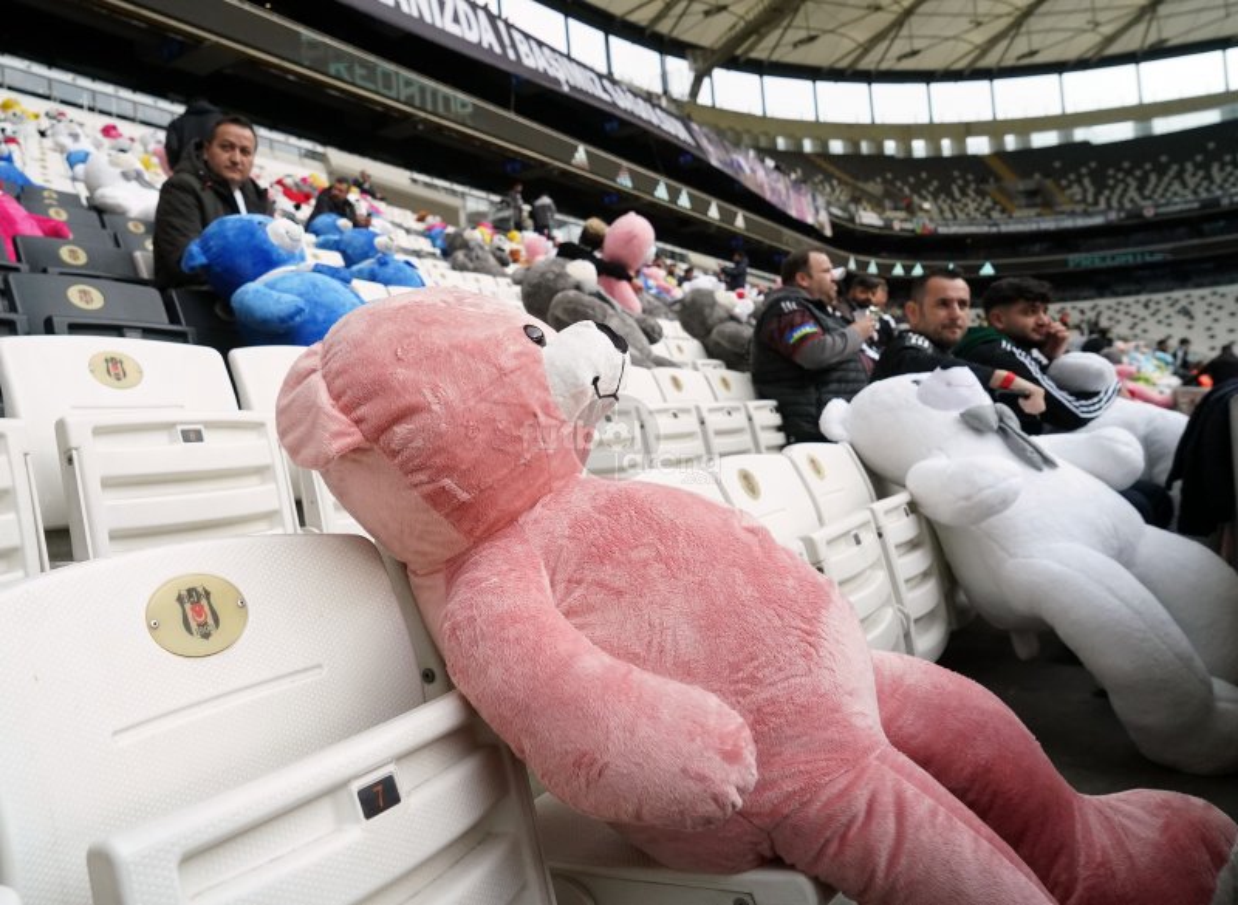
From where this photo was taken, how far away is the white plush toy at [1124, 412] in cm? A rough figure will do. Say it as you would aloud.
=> three hundred seventy centimetres
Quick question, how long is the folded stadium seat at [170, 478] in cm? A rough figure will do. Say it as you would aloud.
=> forty-five centimetres
